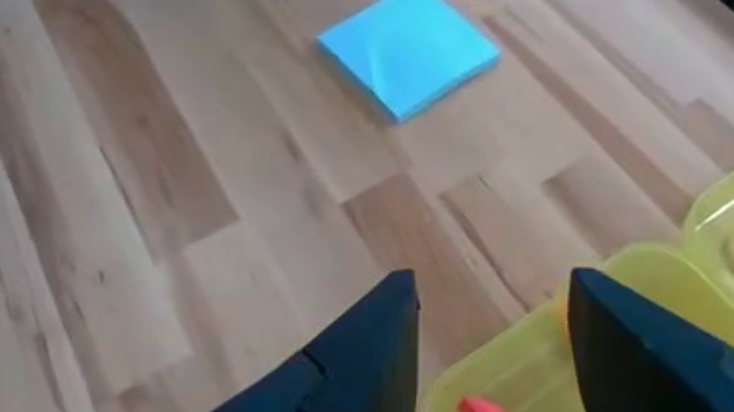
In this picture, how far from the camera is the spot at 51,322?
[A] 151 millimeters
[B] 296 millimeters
B
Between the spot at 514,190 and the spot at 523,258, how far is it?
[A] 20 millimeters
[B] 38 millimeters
B
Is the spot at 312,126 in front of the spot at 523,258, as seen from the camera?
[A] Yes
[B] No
B
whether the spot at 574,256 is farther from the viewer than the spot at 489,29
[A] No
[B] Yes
A
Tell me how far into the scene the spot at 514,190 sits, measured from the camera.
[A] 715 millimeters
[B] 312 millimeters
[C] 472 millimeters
B
